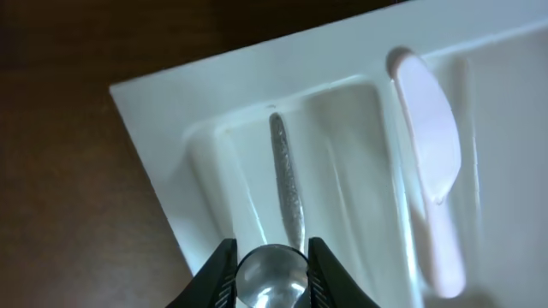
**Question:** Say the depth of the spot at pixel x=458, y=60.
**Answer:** 150 mm

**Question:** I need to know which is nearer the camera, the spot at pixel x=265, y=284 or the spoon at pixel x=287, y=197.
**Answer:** the spot at pixel x=265, y=284

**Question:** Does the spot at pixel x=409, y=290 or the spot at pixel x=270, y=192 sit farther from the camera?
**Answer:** the spot at pixel x=409, y=290

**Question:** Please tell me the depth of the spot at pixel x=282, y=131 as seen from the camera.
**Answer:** 151 mm

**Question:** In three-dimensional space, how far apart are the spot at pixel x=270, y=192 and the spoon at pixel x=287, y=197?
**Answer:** 11 mm

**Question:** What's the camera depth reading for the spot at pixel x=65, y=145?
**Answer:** 144 mm

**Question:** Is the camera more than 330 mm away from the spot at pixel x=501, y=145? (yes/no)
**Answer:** no

